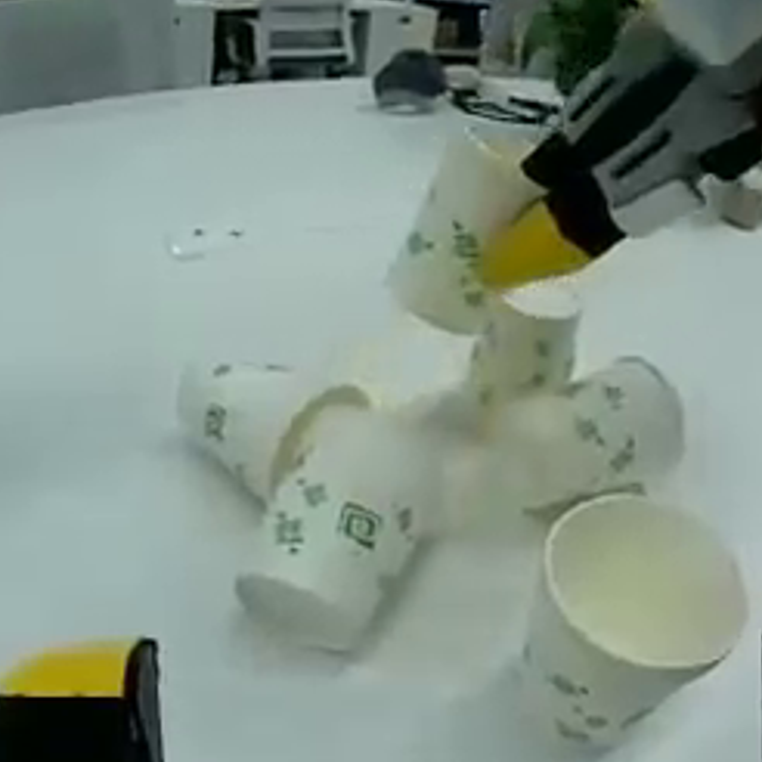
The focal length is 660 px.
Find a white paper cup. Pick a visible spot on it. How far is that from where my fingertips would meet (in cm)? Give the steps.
Where the fingertips would meet: at (442, 590), depth ≈ 12.4 cm
White paper cup: at (525, 351), depth ≈ 36.6 cm
Ahead = object depth - fingertip depth = 36.6 - 12.4 = 24.2 cm
Right of the fingertips ≈ 4.2 cm
Down from the fingertips ≈ -4.3 cm
Distance = sqrt(ahead^2 + right^2 + down^2) = sqrt(24.2^2 + 4.2^2 + (-4.3)^2) = 24.9 cm
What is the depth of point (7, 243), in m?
0.499
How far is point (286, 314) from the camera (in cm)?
47.1
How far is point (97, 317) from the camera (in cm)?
43.0
